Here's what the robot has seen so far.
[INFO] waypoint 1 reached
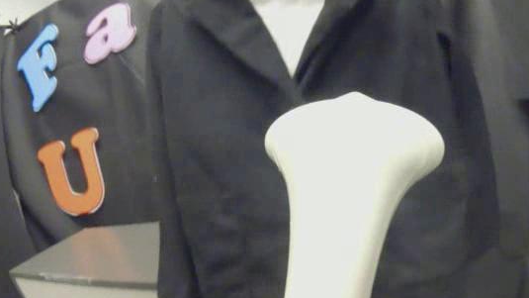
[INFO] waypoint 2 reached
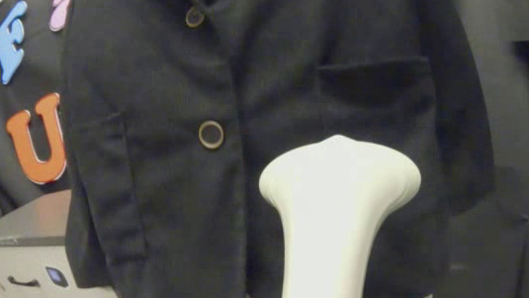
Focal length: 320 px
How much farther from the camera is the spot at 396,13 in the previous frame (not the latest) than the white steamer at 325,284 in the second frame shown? 24.3 centimetres
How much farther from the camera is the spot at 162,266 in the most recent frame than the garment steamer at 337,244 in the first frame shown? 16.8 centimetres
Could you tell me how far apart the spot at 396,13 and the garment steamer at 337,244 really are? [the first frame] 36.8 centimetres
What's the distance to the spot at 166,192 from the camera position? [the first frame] 40.2 centimetres
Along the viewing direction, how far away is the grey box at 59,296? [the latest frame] 39.7 centimetres
